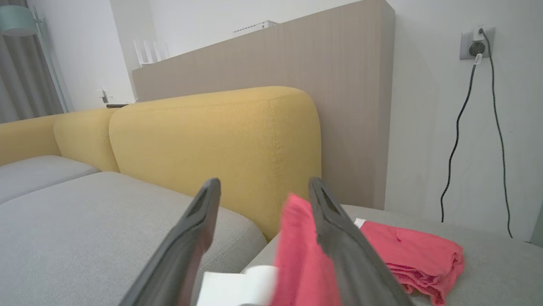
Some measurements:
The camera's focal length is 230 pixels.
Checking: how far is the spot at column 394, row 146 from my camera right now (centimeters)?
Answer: 95.9
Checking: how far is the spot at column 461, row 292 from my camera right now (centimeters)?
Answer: 31.4
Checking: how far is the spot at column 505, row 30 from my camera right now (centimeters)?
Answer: 69.8
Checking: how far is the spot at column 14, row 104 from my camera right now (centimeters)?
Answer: 223.2
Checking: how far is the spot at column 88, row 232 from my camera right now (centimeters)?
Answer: 58.3
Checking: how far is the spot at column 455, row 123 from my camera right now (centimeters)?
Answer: 82.7
